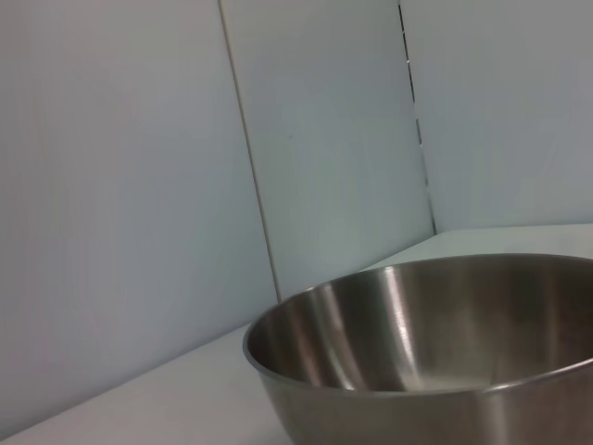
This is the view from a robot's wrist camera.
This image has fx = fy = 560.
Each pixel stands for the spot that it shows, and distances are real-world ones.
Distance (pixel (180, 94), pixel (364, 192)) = 33cm.
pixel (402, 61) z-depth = 92cm.
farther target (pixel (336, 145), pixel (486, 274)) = Pixel (336, 145).
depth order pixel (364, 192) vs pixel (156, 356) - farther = Pixel (364, 192).
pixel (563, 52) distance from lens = 75cm.
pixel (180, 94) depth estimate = 62cm.
